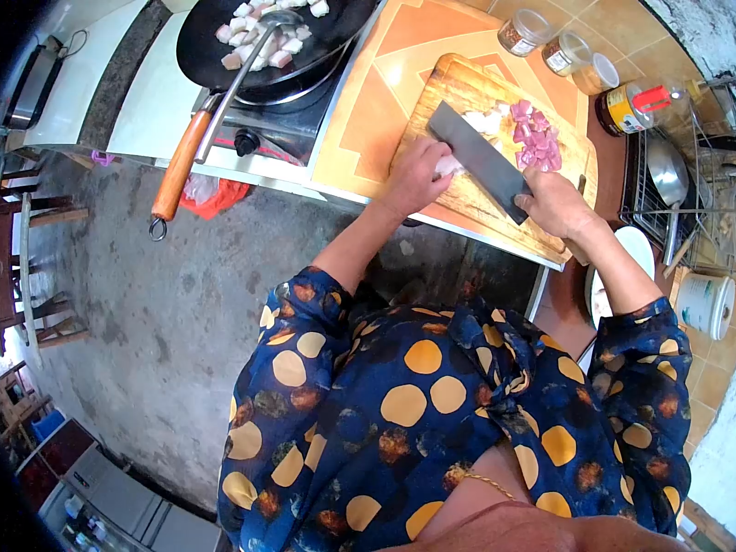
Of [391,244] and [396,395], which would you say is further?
[391,244]

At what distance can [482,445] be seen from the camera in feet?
0.521

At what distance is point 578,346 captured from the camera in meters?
0.431

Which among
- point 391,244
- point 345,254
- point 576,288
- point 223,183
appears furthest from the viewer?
point 391,244

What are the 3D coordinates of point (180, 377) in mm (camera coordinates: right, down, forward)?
(-1023, 541, 1208)

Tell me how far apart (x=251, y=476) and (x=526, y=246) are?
0.492 meters

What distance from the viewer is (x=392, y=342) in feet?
0.797

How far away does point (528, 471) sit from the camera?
0.426 feet

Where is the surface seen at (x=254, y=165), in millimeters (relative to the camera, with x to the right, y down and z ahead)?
(-245, -229, 535)

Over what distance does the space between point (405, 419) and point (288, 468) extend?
87 mm

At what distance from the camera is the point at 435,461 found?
15.2cm

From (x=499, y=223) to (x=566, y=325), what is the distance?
0.981ft

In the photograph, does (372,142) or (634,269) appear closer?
(634,269)

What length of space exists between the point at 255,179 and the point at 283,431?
82.0 cm

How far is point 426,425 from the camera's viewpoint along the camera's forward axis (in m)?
0.176

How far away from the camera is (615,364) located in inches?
8.87

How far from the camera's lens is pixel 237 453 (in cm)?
14.9

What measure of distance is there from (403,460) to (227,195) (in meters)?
1.000

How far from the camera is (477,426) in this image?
0.171m

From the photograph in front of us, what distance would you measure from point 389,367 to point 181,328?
1359mm

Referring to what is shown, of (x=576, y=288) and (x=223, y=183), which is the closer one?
(x=576, y=288)

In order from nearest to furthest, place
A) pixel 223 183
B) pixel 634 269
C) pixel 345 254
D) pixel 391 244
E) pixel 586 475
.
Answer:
pixel 586 475, pixel 634 269, pixel 345 254, pixel 223 183, pixel 391 244

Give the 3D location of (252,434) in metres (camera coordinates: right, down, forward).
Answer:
(-0.085, 0.112, 0.168)
